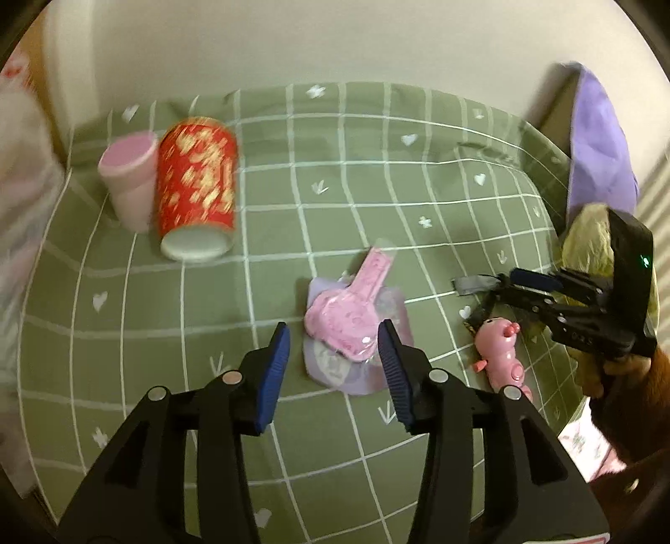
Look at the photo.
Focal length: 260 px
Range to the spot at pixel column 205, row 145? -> 136 mm
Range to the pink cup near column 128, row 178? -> 120 mm
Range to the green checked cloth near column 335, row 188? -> 224 mm
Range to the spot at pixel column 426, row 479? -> 41 mm
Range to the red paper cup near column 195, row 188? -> 127 mm
